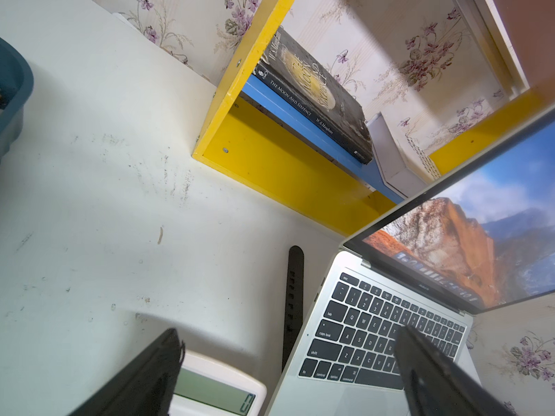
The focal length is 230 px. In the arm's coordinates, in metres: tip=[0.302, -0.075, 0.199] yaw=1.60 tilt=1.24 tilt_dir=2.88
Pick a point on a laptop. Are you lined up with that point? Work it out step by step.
Laptop: pixel (514, 230)
Where the gripper would land if it went straight down: (154, 373)
Offset right in the picture ≈ 0.201 m
Offset up in the picture ≈ 0.093 m
Picture right, in the arm's axes = (cos(yaw), sin(yaw)) = (cos(1.60), sin(1.60)) = (-0.029, 1.000)
Picture up, in the arm's axes = (-sin(yaw), cos(yaw)) = (-1.000, -0.029)
Move = offset right × picture right + offset up × picture up = 0.201 × (-0.029, 1.000) + 0.093 × (-1.000, -0.029) = (-0.099, 0.198) m
New position = tip + move = (0.302, -0.075) + (-0.099, 0.198) = (0.203, 0.123) m
Length of the move = √((-0.099)² + 0.198²) = 0.221 m
Lined up (within 0.02 m)? 0.221 ≥ 0.02, so no
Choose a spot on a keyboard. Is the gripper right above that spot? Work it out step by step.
Keyboard: pixel (352, 347)
Where the gripper would land if it went straight down: (154, 373)
Offset right in the picture ≈ 0.158 m
Offset up in the picture ≈ 0.022 m
Picture right, in the arm's axes = (cos(yaw), sin(yaw)) = (cos(1.60), sin(1.60)) = (-0.029, 1.000)
Picture up, in the arm's axes = (-sin(yaw), cos(yaw)) = (-1.000, -0.029)
Move = offset right × picture right + offset up × picture up = 0.158 × (-0.029, 1.000) + 0.022 × (-1.000, -0.029) = (-0.027, 0.157) m
New position = tip + move = (0.302, -0.075) + (-0.027, 0.157) = (0.275, 0.082) m
Length of the move = √((-0.027)² + 0.157²) = 0.159 m
Lined up (within 0.02 m)? 0.159 ≥ 0.02, so no
